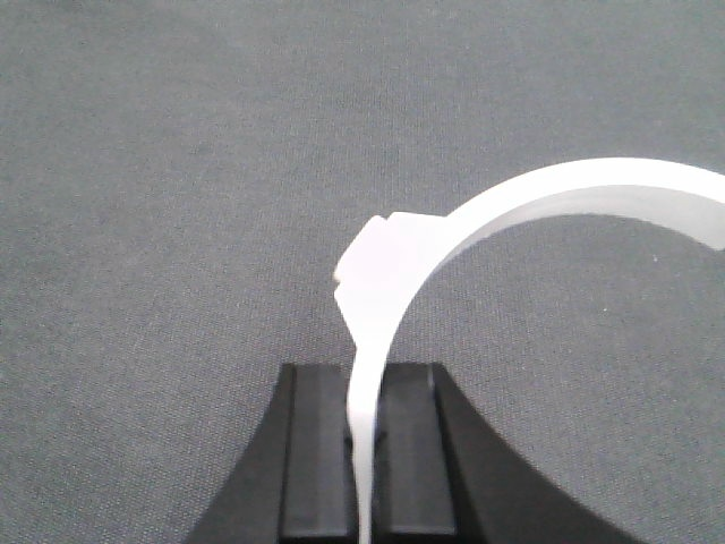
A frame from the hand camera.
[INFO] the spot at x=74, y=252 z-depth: 13 inches.
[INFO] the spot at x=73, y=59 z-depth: 17 inches.
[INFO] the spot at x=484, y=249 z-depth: 14 inches.
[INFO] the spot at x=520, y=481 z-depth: 3 inches.
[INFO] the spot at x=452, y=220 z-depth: 5 inches.
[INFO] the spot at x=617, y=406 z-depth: 12 inches.
